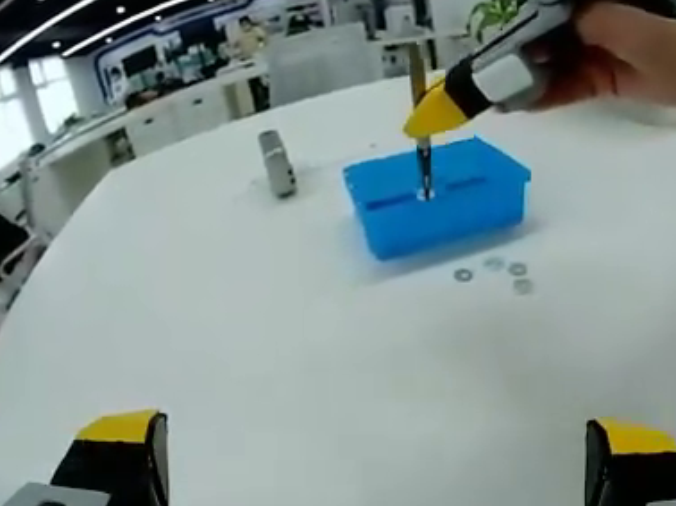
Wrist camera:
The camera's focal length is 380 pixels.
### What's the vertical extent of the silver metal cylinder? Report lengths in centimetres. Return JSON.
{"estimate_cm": 7.1}

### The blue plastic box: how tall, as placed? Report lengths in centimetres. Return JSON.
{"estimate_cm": 5.4}

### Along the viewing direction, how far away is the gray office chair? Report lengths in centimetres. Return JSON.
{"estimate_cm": 151.2}

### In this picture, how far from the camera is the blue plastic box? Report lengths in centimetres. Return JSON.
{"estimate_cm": 34.3}

